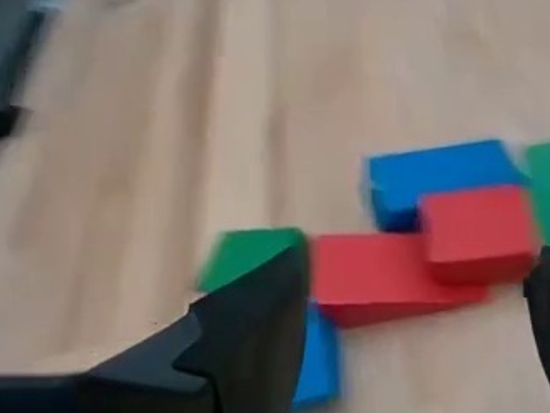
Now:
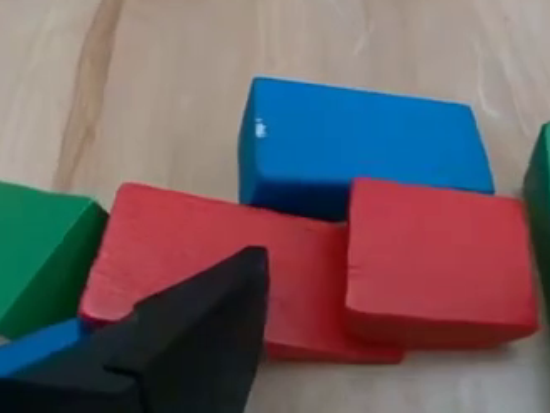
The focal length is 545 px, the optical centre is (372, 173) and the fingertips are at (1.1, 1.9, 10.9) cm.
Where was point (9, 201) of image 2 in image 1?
[255, 239]
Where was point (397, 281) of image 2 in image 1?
[457, 244]
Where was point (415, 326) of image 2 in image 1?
[473, 267]
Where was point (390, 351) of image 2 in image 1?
[465, 287]
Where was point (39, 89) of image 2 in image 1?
[248, 177]
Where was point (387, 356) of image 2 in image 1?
[464, 290]
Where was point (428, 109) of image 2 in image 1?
[473, 148]
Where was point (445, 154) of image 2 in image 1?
[485, 170]
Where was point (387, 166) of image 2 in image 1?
[452, 185]
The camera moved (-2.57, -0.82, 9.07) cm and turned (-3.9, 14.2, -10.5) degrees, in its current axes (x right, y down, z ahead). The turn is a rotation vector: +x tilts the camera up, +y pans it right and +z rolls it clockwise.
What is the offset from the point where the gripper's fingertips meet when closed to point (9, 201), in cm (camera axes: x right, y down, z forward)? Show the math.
Same point in image 1: (255, 239)
Lens distortion: small
Without the rotation = (255, 239) rotated by (3.9, -14.2, 10.5) degrees = (96, 169)
Parallax in x = 96 − 9 = 87 px
Pixels from centre = 96 − 372 = -276 px
Depth = (focal length × move right − pixels from centre × move ahead) / parallax = (545 × (-2.57) − (-276) × 9.07) / 87 = (-1400.65 − (-2503.32)) / 87 = 1102.67 / 87 = 12.7 cm
Right of the camera = (x − centre x) × depth / focal length = (9 − 372) × 12.7 / 545 = -8.5 cm
Down from the camera = (y − centre y) × depth / focal length = (201 − 173) × 12.7 / 545 = 0.7 cm
Offset = (right, down, depth) − fingertips = (-8.5, 0.7, 12.7) − (1.1, 1.9, 10.9) = (-9.6, -1.2, 1.8) cm
Between the fingers? no
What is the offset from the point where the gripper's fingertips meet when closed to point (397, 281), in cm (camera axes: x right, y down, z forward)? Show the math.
Same point in image 1: (457, 244)
Lens distortion: small
Without the rotation = (457, 244) rotated by (3.9, -14.2, 10.5) degrees = (311, 208)
Parallax in x = 311 − 397 = -86 px
Pixels from centre = 311 − 372 = -61 px
Depth = (focal length × move right − pixels from centre × move ahead) / parallax = (545 × (-2.57) − (-61) × 9.07) / (-86) = (-1400.65 − (-553.27)) / (-86) = -847.38 / (-86) = 9.9 cm
Right of the camera = (x − centre x) × depth / focal length = (397 − 372) × 9.9 / 545 = 0.5 cm
Down from the camera = (y − centre y) × depth / focal length = (281 − 173) × 9.9 / 545 = 2.0 cm
Offset = (right, down, depth) − fingertips = (0.5, 2.0, 9.9) − (1.1, 1.9, 10.9) = (-0.6, 0.1, -1.0) cm
Between the fingers? yes
